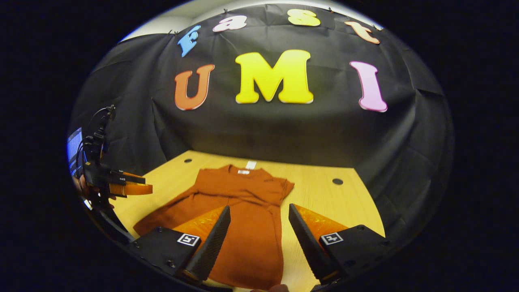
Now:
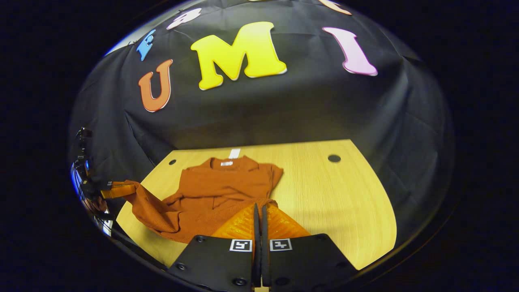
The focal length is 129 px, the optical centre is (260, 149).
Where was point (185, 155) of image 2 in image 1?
[202, 157]
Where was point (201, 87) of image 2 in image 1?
[237, 100]
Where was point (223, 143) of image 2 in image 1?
[241, 154]
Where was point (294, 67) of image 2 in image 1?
[319, 98]
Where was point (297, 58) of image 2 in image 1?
[323, 90]
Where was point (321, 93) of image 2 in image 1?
[336, 124]
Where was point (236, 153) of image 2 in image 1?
[253, 165]
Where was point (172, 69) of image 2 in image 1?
[212, 75]
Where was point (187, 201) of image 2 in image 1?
[201, 197]
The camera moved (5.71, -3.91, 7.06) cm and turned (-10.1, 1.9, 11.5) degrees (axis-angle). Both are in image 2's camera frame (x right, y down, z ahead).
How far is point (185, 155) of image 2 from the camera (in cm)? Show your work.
Same point in image 1: (202, 157)
Lens distortion: too large to triangulate
Depth: about 69.5 cm
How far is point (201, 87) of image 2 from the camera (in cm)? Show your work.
Same point in image 1: (237, 100)
Lens distortion: too large to triangulate
Depth: about 44.6 cm
